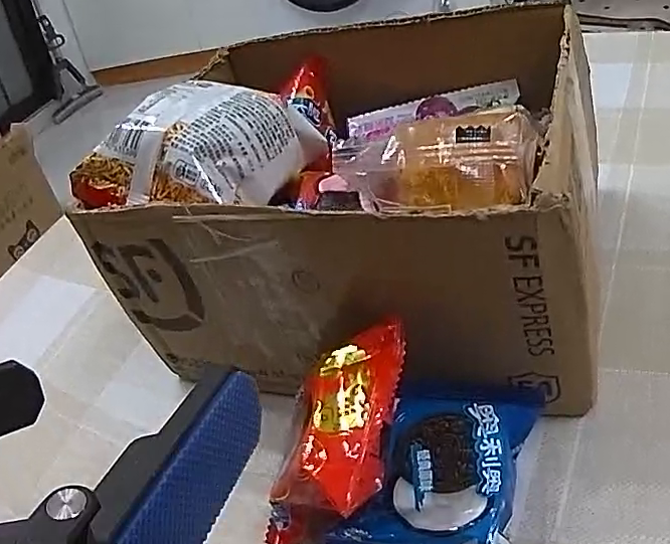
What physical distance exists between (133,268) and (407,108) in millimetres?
174

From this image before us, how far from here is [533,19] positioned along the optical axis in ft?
0.967

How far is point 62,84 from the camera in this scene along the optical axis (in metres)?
2.950

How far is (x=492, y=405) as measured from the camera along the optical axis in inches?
9.03

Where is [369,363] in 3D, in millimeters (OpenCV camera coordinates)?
(11, 32, 216)

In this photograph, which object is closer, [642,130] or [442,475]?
[442,475]

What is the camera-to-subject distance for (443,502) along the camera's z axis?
0.201 metres

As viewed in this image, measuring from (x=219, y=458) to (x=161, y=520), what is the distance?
2.0 centimetres

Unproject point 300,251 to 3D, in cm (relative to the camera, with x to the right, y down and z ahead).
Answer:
(-1.3, -0.7, 22.5)

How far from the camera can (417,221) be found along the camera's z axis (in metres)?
0.191

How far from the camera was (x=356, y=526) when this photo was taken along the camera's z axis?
210mm

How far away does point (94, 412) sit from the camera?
0.322 m

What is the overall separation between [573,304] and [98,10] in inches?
122.86

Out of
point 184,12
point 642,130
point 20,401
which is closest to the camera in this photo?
point 20,401

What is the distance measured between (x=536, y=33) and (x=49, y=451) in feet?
1.146

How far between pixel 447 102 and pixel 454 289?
0.161 m

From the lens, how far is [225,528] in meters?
0.255

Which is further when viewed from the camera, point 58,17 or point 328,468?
point 58,17

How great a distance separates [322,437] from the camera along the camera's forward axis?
0.203 metres

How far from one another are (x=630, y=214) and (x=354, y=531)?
0.223 metres

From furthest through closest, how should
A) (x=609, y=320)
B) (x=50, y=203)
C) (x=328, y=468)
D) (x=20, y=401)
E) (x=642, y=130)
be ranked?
(x=50, y=203) > (x=642, y=130) > (x=609, y=320) > (x=328, y=468) > (x=20, y=401)

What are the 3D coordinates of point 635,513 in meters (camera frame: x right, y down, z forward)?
(0.100, 0.089, 0.190)
